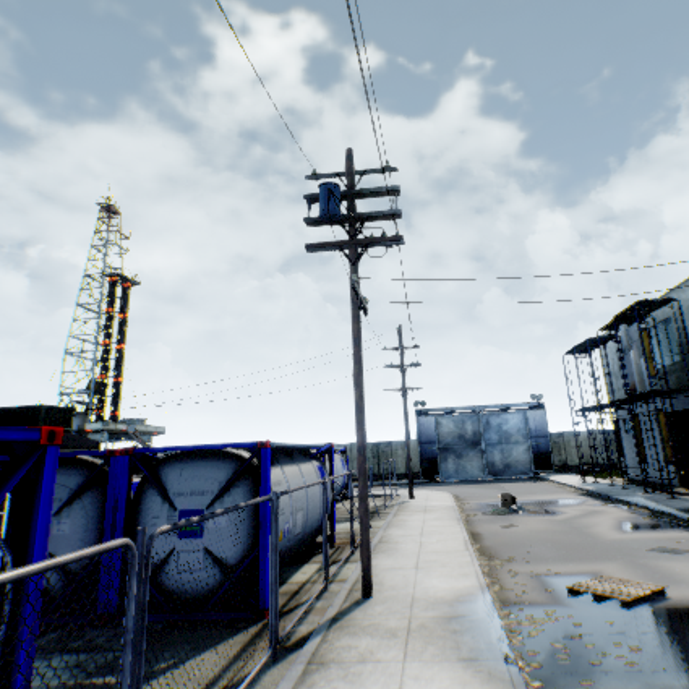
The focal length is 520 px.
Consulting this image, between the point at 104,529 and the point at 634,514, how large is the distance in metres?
19.0

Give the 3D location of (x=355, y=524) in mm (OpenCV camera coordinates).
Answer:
(524, 6890, 20996)

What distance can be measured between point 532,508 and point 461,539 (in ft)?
31.4

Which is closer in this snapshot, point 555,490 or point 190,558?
point 190,558

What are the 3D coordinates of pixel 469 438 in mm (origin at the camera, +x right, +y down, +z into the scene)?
(11357, 8243, 47013)

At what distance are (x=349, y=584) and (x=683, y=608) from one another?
20.8 ft

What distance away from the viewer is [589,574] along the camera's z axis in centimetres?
1194

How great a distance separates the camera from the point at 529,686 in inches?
265

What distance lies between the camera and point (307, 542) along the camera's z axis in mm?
14132

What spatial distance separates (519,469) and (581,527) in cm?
2892

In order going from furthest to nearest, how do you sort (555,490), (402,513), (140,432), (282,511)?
1. (140,432)
2. (555,490)
3. (402,513)
4. (282,511)

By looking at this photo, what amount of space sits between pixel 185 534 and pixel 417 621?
4493 mm

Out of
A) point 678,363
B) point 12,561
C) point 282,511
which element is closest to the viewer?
point 12,561

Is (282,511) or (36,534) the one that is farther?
(282,511)

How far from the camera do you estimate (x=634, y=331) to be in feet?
81.6

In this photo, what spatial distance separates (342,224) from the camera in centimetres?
1132

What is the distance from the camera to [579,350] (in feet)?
116

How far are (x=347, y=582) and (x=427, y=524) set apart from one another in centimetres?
860

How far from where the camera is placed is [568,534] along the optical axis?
1711 cm

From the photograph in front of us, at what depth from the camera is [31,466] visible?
3.92 m

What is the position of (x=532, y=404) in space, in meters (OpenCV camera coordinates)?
(17.21, 5.28, 46.88)

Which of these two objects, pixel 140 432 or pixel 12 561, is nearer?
pixel 12 561

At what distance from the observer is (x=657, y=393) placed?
2512cm
